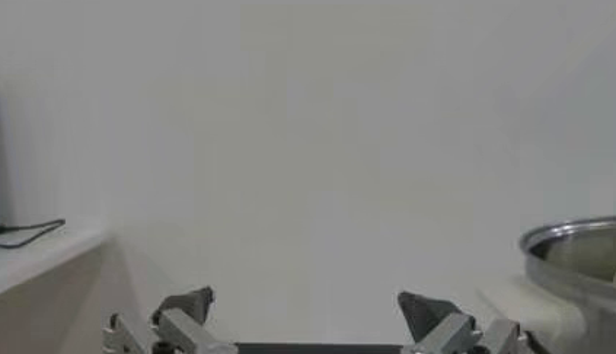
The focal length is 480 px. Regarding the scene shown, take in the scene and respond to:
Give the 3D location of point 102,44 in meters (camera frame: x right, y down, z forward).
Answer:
(-0.287, -0.185, 0.657)

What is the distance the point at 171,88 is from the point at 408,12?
33.5 centimetres

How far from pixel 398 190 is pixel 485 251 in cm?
14.6

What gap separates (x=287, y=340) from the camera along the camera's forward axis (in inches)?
27.03

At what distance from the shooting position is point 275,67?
64.8 centimetres

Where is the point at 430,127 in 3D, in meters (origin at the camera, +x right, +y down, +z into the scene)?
(0.162, -0.066, 0.646)

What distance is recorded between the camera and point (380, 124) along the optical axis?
648mm

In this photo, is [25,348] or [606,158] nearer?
[606,158]

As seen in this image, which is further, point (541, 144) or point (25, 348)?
point (25, 348)

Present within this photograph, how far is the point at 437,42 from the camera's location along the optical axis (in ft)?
2.083

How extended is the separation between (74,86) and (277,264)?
381 mm

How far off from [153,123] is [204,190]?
0.386 ft

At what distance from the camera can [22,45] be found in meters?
0.664

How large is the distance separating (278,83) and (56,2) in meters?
0.335

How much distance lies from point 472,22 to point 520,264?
1.079 ft

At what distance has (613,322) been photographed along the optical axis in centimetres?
28.6

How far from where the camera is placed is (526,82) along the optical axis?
63.4cm

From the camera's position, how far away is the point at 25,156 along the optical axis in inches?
26.70

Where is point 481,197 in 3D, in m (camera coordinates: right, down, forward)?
(0.232, 0.027, 0.652)

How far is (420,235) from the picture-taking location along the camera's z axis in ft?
2.169
